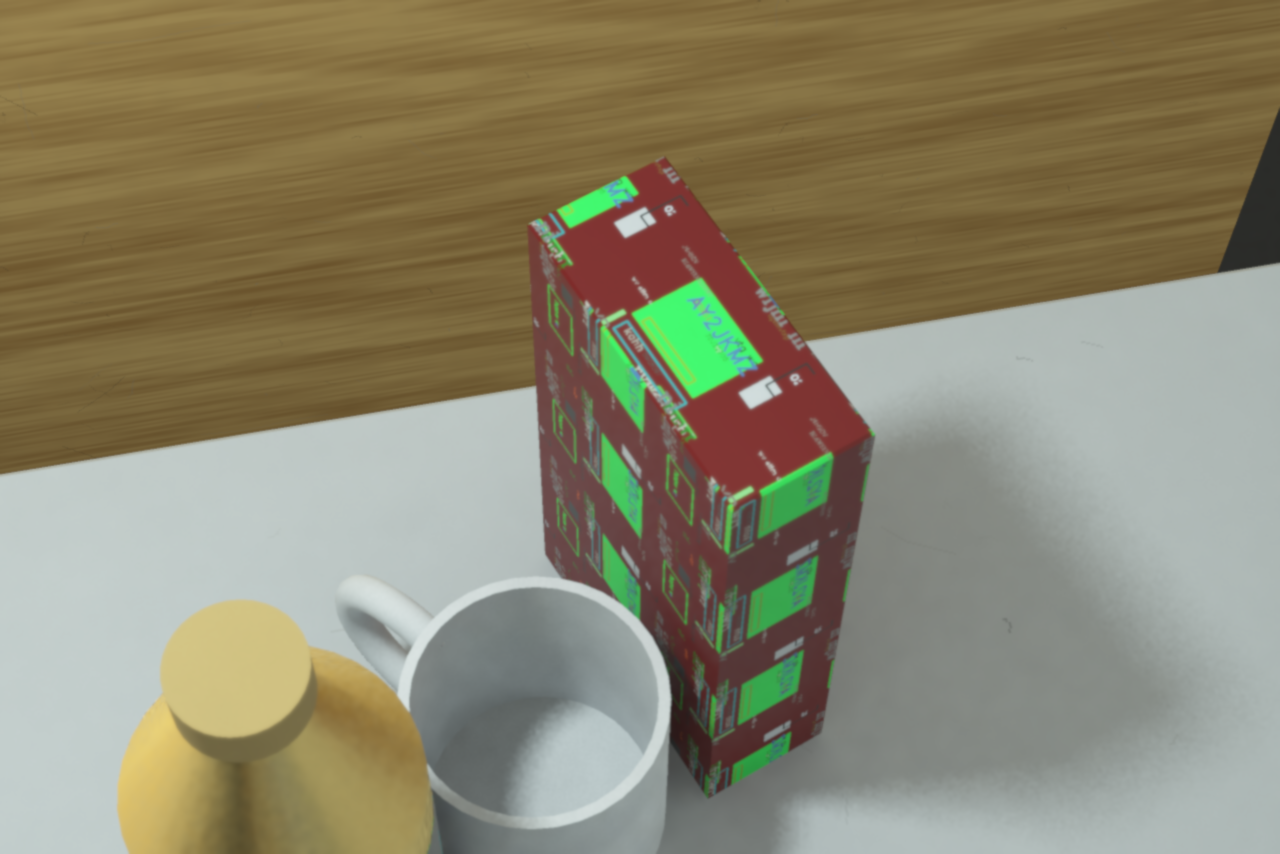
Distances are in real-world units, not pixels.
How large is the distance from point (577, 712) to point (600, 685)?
2.0cm

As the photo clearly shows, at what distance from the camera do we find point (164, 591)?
0.743 meters

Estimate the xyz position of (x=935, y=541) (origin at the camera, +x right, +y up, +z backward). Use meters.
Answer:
(0.088, -0.034, -0.753)

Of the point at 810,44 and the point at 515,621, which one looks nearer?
the point at 515,621

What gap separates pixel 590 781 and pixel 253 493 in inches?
5.43

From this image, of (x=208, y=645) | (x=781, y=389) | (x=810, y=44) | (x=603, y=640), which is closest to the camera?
(x=208, y=645)

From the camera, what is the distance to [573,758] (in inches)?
28.10

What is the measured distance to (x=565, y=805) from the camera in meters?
0.707

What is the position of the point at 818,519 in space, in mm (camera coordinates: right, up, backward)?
(42, -22, -593)

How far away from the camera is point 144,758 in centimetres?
54.5

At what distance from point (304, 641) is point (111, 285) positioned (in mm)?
508

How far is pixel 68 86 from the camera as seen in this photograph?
34.60 inches

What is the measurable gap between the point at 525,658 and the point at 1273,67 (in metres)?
0.472

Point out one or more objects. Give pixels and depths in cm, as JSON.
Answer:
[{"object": "mug", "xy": [527, 712], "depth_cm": 72.0}]

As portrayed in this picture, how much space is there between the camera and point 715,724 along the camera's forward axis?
2.185ft

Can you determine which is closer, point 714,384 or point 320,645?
point 714,384

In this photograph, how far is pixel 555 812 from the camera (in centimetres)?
70.6

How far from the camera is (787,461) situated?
567 mm
